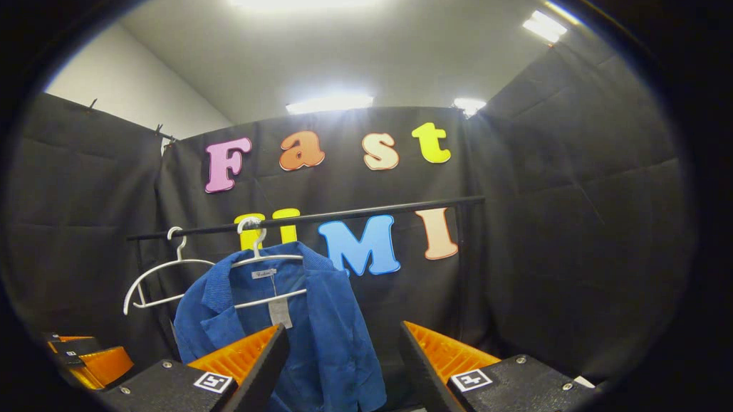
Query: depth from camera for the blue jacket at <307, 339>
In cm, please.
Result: 41.1
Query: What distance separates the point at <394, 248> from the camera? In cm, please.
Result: 102.1
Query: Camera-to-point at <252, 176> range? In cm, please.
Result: 103.5
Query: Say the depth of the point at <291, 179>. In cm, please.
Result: 104.8
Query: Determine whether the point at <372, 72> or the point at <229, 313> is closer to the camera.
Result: point at <229, 313>
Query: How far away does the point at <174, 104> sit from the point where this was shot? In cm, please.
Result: 152.2
